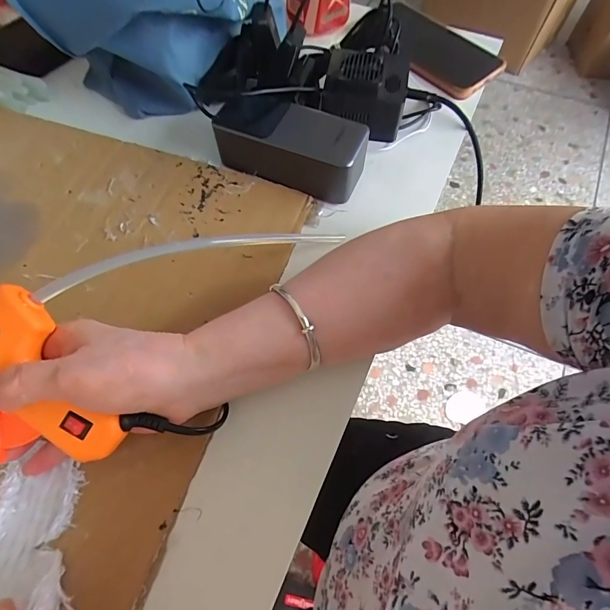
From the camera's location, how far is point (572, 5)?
1.506 metres

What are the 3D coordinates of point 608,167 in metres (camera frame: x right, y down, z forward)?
(1.118, -0.506, 1.421)

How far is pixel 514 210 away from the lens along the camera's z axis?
25.6 cm

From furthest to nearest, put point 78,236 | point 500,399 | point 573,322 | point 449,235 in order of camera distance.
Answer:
point 500,399, point 78,236, point 449,235, point 573,322

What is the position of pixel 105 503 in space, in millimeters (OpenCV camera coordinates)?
(-125, 125, 244)

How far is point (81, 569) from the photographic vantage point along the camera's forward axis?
0.749 ft

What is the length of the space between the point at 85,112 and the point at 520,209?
443mm

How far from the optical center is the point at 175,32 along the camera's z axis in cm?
34.4

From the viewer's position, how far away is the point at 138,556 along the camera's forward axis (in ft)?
0.770

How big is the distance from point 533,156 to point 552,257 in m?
1.536

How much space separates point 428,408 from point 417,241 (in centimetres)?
89.7

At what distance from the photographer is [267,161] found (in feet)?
1.118

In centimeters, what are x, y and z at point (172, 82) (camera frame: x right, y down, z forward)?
(-13.0, -21.8, 37.8)

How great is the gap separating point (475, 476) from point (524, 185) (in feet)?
4.867

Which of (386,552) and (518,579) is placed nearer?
(518,579)

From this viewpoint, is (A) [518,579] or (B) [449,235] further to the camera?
(B) [449,235]

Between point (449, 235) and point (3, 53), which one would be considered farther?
point (3, 53)

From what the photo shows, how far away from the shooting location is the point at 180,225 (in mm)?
340

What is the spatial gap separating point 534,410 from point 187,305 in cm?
24.7

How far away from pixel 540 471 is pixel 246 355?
0.529ft

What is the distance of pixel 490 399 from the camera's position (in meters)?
1.050

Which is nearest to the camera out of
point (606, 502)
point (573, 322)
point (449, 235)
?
point (606, 502)

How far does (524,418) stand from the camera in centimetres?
21.0
